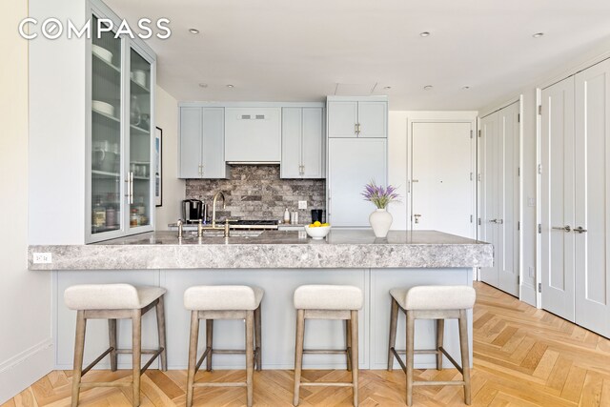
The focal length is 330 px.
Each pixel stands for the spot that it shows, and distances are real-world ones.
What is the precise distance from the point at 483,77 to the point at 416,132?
1435 millimetres

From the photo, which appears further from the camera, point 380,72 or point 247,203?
point 247,203

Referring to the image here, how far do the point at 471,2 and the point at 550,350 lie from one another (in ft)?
8.93

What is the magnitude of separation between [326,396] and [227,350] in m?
0.72

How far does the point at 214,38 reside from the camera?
2.79 meters

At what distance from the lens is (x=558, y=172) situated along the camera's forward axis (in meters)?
3.46

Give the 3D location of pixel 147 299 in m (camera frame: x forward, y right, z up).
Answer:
(2.01, -0.95, -0.58)

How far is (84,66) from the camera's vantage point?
7.08ft

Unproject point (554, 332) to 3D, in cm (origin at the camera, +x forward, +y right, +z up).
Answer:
(308, 229, -118)

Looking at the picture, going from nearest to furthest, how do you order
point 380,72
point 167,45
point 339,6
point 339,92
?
point 339,6
point 167,45
point 380,72
point 339,92

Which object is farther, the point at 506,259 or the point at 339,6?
the point at 506,259

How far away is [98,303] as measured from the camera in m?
1.86

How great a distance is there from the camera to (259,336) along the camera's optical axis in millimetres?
2273

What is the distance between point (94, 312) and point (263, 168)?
3248 millimetres

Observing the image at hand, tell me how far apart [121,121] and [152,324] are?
1517 mm

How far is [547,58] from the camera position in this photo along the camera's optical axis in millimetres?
3180

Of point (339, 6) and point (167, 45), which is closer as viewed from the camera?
point (339, 6)

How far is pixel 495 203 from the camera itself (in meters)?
4.63

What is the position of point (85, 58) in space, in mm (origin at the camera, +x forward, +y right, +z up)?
(2166, -1423, 939)

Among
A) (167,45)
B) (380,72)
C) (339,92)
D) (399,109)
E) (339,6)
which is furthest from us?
(399,109)

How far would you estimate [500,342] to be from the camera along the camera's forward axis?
283 cm

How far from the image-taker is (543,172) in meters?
3.67

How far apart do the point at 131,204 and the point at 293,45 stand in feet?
6.25
